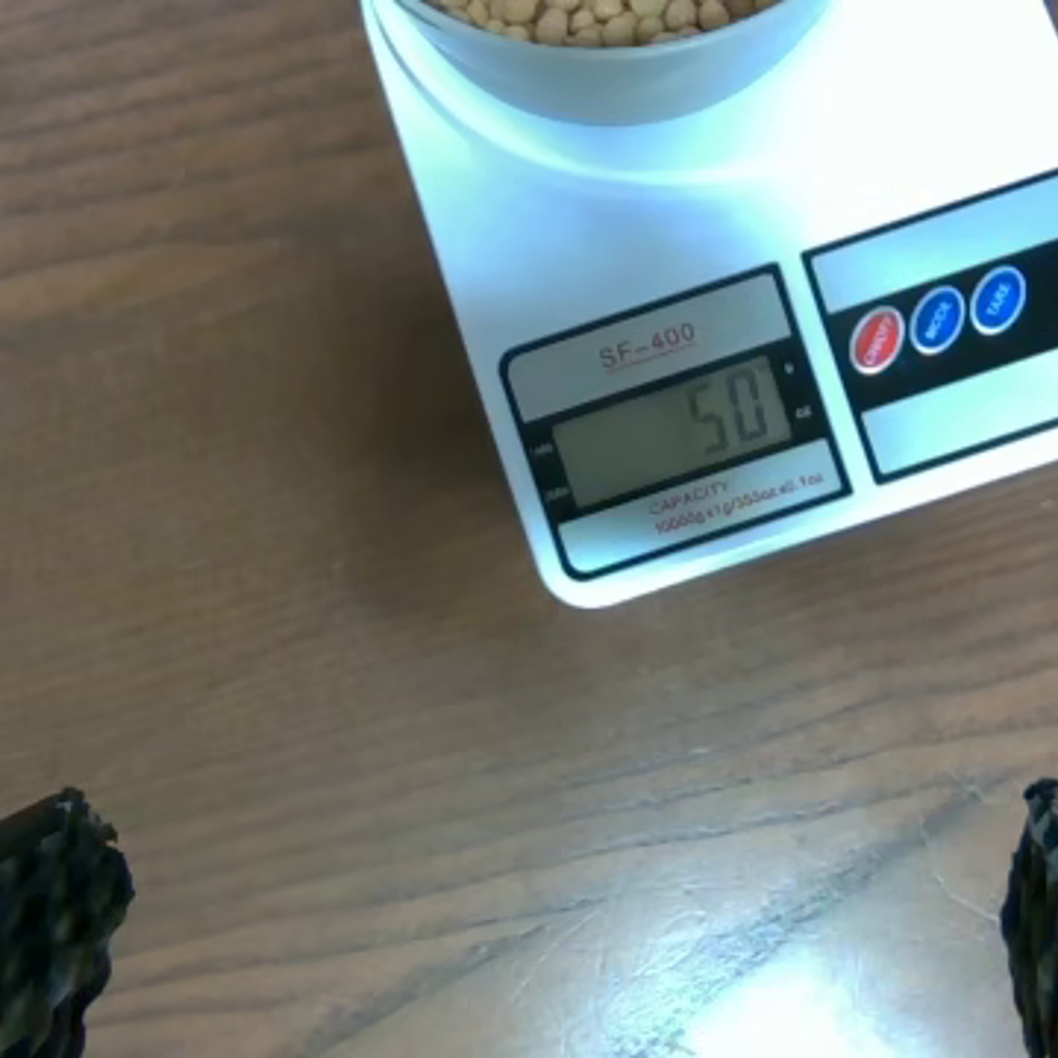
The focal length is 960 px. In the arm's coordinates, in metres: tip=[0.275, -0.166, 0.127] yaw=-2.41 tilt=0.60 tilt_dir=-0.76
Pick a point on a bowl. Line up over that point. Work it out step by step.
Bowl: at (598, 86)
Spot straight below the gripper: (594, 752)
Gap right in the picture ≈ 0.001 m
Gap up in the picture ≈ 0.130 m
Picture right, in the arm's axes = (cos(yaw), sin(yaw)) = (cos(-2.41), sin(-2.41)) = (-0.744, -0.668)
Picture up, in the arm's axes = (-sin(yaw), cos(yaw)) = (0.668, -0.744)
Move = gap right × picture right + gap up × picture up = 0.001 × (-0.744, -0.668) + 0.130 × (0.668, -0.744) = (0.086, -0.097) m
New position = tip + move = (0.275, -0.166) + (0.086, -0.097) = (0.361, -0.263) m
Distance to move = √(0.086² + (-0.097)²) = 0.130 m
Lined up already (within 0.02 m)? 0.130 ≥ 0.02, so no
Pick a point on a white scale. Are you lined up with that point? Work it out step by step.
White scale: at (806, 298)
Spot straight below the gripper: (594, 752)
Gap right in the picture ≈ 0.048 m
Gap up in the picture ≈ 0.104 m
Picture right, in the arm's axes = (cos(yaw), sin(yaw)) = (cos(-2.41), sin(-2.41)) = (-0.744, -0.668)
Picture up, in the arm's axes = (-sin(yaw), cos(yaw)) = (0.668, -0.744)
Move = gap right × picture right + gap up × picture up = 0.048 × (-0.744, -0.668) + 0.104 × (0.668, -0.744) = (0.034, -0.109) m
New position = tip + move = (0.275, -0.166) + (0.034, -0.109) = (0.309, -0.275) m
Distance to move = √(0.034² + (-0.109)²) = 0.114 m
Lined up (within 0.02 m)? 0.114 ≥ 0.02, so no
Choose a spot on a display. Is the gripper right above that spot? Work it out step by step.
Display: at (695, 424)
Spot straight below the gripper: (594, 752)
Gap right in the picture ≈ 0.023 m
Gap up in the picture ≈ 0.075 m
Picture right, in the arm's axes = (cos(yaw), sin(yaw)) = (cos(-2.41), sin(-2.41)) = (-0.744, -0.668)
Picture up, in the arm's axes = (-sin(yaw), cos(yaw)) = (0.668, -0.744)
Move = gap right × picture right + gap up × picture up = 0.023 × (-0.744, -0.668) + 0.075 × (0.668, -0.744) = (0.033, -0.071) m
New position = tip + move = (0.275, -0.166) + (0.033, -0.071) = (0.308, -0.237) m
Distance to move = √(0.033² + (-0.071)²) = 0.078 m
Lined up (within 0.02 m)? 0.078 ≥ 0.02, so no
